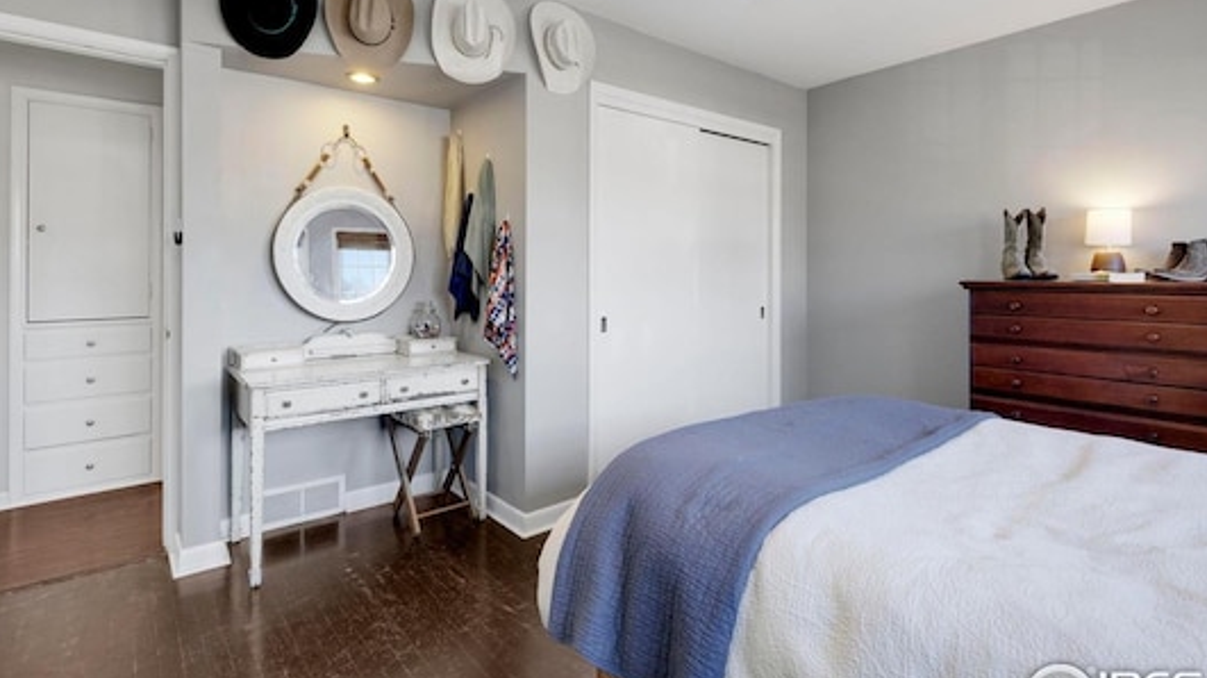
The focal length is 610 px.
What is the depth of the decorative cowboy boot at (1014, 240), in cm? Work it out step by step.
Edge pixels: (1013, 211), (1013, 279)
Real size: about 34.2 cm
Apparent size = 279 - 211 = 68 px
Distance = focal length * real size / apparent size = 610 * 34.2 / 68 = 306.8 cm
